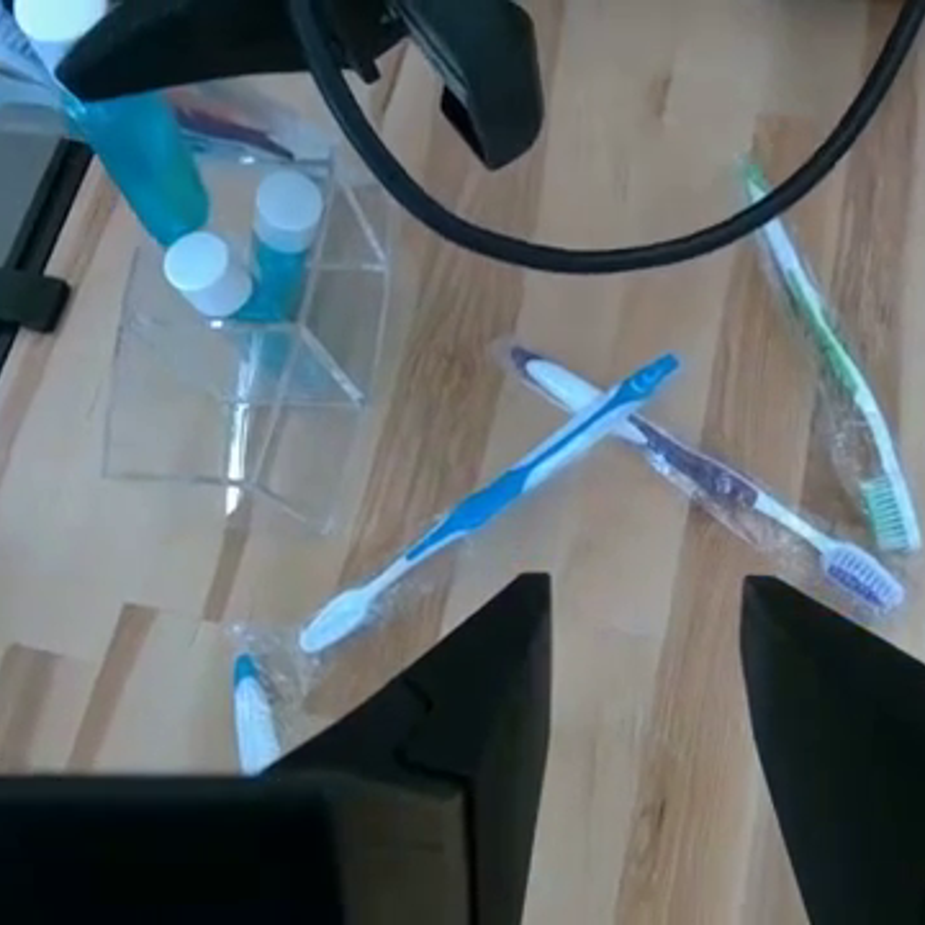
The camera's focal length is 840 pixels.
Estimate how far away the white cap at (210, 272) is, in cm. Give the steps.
True size ≈ 2.2 cm
Edge pixels: (185, 298), (231, 253)
Apparent size = √((231 - 185)² + (298 - 253)²) = 64 px
Distance from the camera = focal length × true size / apparent size = 840 × 2.2 / 64 = 28.9 cm
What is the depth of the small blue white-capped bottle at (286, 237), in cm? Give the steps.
True size ≈ 5.2 cm
Edge pixels: (279, 320), (292, 171)
Apparent size = √((292 - 279)² + (320 - 171)²) = 150 px
Distance from the camera = focal length × true size / apparent size = 840 × 5.2 / 150 = 29.1 cm
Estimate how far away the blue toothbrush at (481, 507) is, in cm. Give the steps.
True size ≈ 18.6 cm
Edge pixels: (301, 648), (674, 358)
Apparent size = √((674 - 301)² + (648 - 358)²) = 472 px
Distance from the camera = focal length × true size / apparent size = 840 × 18.6 / 472 = 33.1 cm
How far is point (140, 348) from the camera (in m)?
0.381
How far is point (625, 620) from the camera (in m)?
0.328
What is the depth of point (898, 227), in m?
0.369
